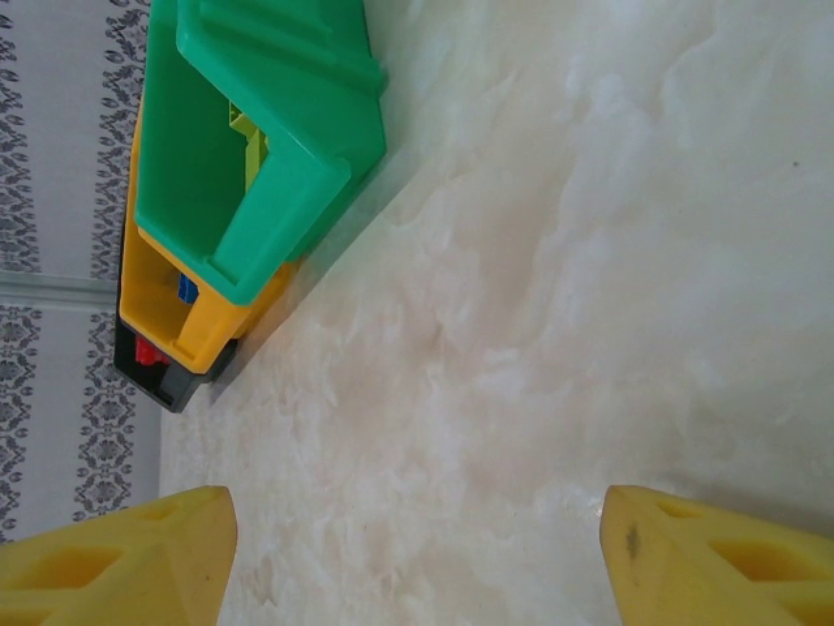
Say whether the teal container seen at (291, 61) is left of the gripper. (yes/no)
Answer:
yes
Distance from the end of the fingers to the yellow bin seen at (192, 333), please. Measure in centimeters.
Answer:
approximately 26.9 centimeters
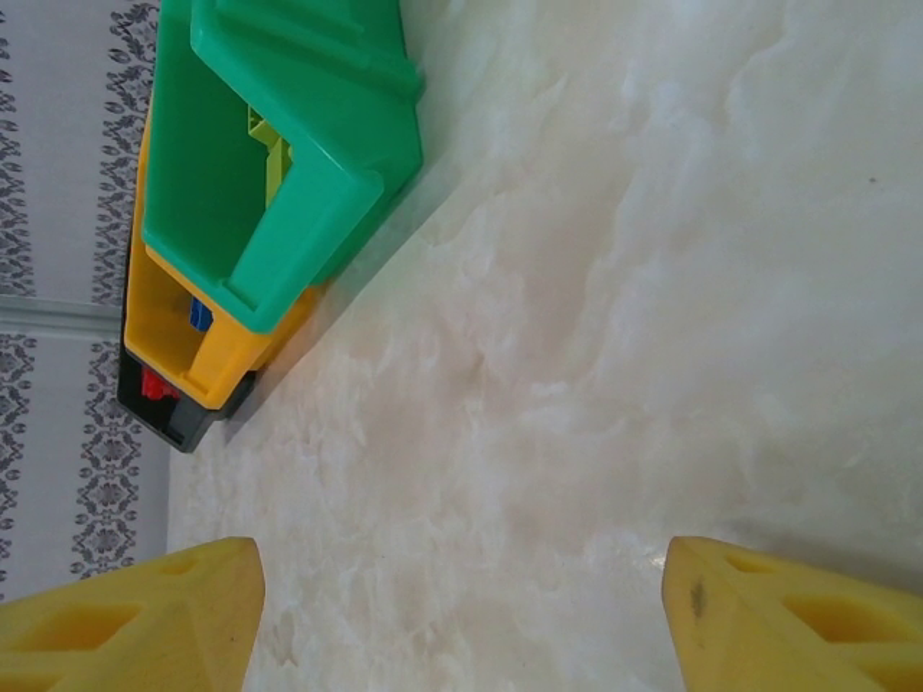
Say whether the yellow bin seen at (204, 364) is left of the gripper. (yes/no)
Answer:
yes
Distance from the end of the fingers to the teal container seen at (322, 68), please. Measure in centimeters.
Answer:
approximately 16.4 centimeters
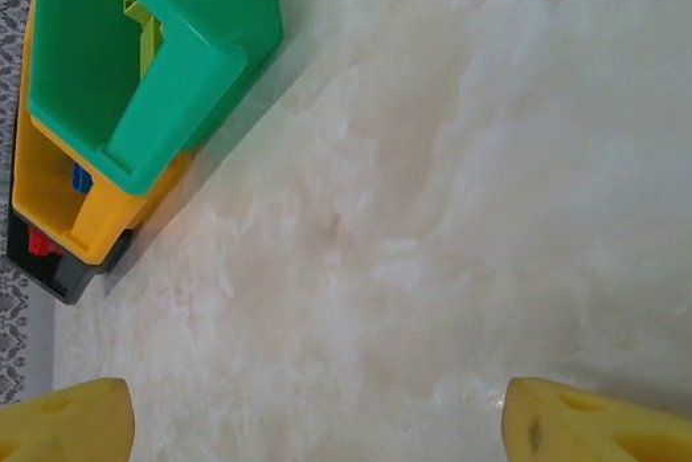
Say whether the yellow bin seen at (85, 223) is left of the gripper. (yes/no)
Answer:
yes
